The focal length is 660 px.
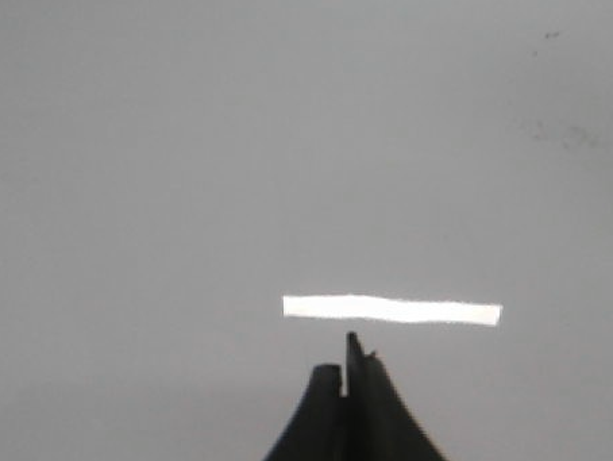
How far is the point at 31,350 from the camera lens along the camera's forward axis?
0.349 m

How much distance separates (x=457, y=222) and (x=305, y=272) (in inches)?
3.30

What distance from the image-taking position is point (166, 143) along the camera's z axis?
0.364 meters

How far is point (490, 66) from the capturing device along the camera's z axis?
1.184 ft

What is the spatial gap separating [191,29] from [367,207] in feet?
0.458

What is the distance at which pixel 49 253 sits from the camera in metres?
0.358

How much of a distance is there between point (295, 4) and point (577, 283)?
0.214 metres

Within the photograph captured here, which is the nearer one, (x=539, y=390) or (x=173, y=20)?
(x=539, y=390)

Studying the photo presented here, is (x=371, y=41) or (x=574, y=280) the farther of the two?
(x=371, y=41)

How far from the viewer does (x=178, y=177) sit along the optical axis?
360mm

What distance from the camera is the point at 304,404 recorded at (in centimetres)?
9.6

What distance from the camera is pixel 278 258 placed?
35.0 centimetres

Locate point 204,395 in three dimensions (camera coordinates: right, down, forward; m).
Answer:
(-0.051, 0.083, 0.340)

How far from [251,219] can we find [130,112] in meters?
0.089

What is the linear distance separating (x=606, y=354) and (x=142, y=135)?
26.8cm

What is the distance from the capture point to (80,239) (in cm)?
35.8

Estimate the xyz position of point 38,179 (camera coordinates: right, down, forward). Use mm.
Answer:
(-143, -27, 365)

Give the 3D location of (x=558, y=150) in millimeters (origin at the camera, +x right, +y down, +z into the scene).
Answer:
(135, -43, 351)

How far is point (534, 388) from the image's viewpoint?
0.330 metres

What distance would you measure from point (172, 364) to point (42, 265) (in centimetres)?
8.6
